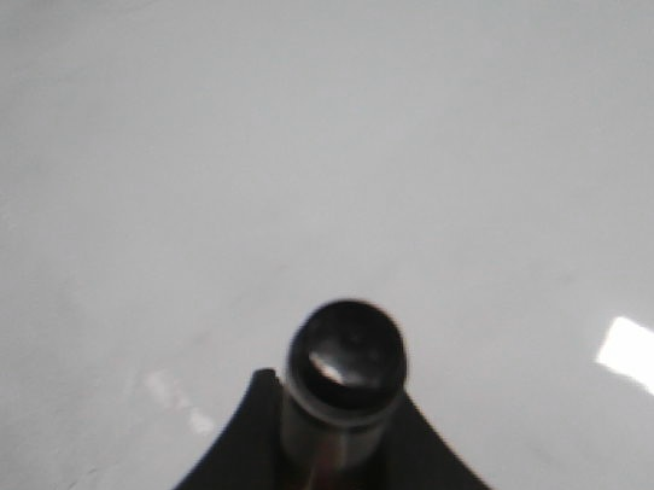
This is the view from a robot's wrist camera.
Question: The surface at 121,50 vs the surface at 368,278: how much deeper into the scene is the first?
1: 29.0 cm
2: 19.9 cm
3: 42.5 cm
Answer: 2: 19.9 cm

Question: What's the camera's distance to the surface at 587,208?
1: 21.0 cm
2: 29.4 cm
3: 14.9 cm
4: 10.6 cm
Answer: 2: 29.4 cm

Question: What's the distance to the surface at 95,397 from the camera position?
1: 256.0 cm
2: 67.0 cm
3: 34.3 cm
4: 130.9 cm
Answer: 3: 34.3 cm

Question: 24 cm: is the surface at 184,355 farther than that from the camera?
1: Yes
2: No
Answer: 1: Yes

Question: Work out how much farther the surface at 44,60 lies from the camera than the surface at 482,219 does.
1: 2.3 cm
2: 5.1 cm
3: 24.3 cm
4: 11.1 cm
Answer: 3: 24.3 cm

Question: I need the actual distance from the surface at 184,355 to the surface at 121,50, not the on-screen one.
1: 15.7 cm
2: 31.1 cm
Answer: 2: 31.1 cm

